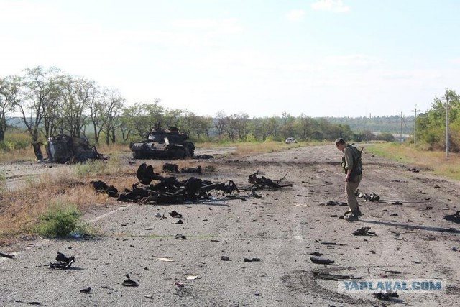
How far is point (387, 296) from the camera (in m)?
6.441
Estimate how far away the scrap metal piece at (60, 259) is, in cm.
761.9
